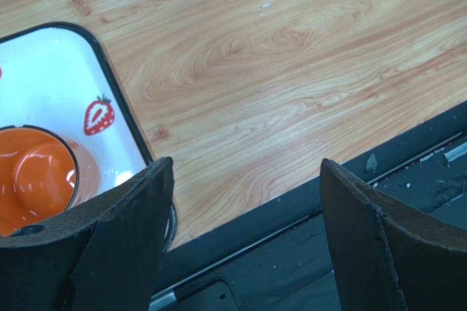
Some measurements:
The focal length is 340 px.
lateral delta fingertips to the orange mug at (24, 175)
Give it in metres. left by 0.217
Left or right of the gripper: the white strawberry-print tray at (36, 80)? left
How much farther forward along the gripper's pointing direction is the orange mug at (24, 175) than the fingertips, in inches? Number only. 3.5
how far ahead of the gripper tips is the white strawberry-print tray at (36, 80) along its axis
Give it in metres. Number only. 0.176
